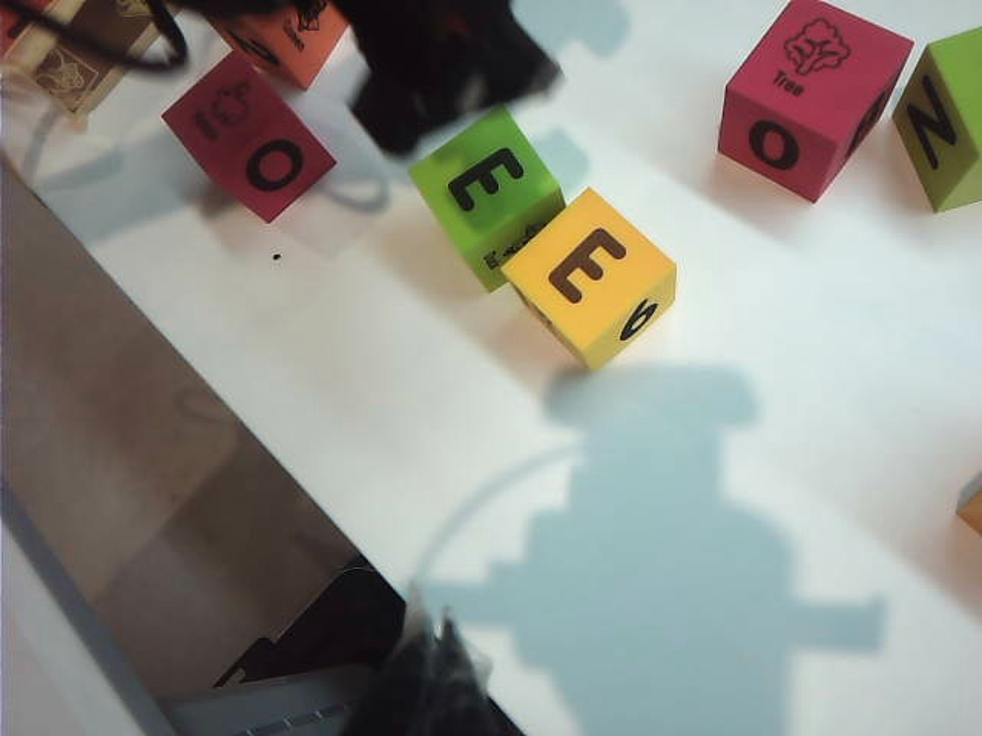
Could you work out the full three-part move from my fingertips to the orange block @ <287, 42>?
Go 10.9 cm left, 3.4 cm up and 33.6 cm forward.
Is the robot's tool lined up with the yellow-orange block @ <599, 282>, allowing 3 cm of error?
No
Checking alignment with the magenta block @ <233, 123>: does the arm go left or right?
I'd say left.
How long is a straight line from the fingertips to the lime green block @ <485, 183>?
Something like 23.1 cm.
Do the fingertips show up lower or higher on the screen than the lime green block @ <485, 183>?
The fingertips are lower in the picture.
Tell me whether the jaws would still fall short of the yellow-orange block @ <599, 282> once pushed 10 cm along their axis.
Yes
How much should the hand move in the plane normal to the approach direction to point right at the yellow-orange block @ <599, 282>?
Aligning the claw with the yellow-orange block @ <599, 282> in the gripper's frame takes 4.4 cm right and 3.4 cm down.
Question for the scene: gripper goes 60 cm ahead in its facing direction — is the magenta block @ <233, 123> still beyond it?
No
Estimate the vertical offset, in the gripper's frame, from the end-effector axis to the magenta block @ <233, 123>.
Offset is 0.5 cm up.
